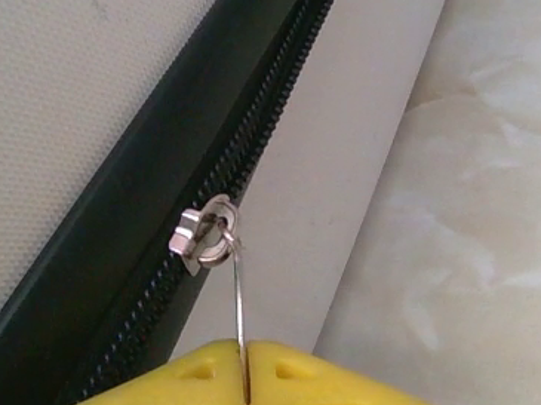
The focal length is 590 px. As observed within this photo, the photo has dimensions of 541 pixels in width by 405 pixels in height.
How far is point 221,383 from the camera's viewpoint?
78 millimetres

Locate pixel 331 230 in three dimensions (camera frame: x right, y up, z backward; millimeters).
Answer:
(16, -7, -162)

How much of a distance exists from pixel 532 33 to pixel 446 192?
0.071 meters

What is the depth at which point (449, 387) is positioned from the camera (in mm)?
169

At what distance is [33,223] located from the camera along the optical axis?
75mm

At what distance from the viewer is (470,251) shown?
18.5 cm

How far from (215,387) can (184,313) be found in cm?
2.1

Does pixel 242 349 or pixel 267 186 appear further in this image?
pixel 267 186

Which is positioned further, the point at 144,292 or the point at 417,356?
the point at 417,356

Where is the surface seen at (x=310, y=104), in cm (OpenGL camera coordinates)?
(0.9, 2.3, -13.6)

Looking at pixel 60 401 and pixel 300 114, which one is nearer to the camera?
pixel 60 401

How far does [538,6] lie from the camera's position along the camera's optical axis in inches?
8.62

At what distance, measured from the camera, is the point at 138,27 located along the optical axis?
82mm

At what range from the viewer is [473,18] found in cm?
23.1

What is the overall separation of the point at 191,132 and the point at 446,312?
12.0 centimetres

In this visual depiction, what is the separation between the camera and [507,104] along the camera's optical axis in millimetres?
205

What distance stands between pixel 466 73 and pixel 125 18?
16.9 centimetres
